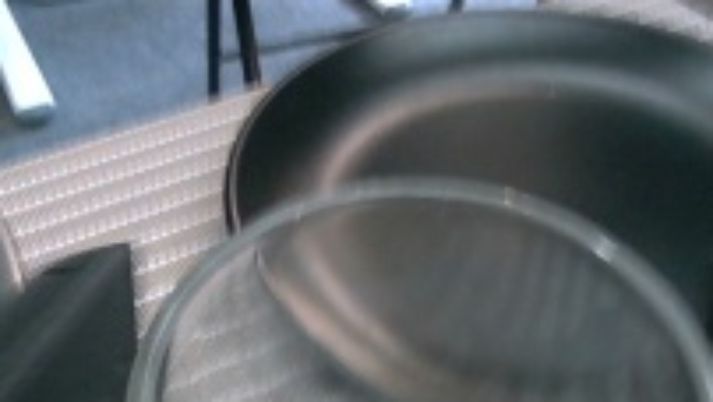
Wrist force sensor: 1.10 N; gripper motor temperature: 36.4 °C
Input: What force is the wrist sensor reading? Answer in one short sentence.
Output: The wrist force sensor reads 1.10 N.
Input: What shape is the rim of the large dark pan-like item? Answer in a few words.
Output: Round
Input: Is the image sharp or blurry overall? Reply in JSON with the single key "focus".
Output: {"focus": "blurry"}
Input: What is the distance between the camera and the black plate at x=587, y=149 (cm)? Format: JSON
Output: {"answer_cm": 27.9}
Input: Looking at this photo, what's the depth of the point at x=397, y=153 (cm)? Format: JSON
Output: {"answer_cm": 27.8}
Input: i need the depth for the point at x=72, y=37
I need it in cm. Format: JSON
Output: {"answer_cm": 157.5}
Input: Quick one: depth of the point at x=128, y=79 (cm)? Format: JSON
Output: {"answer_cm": 145.8}
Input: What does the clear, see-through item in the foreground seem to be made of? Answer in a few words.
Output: Clear glass or plastic
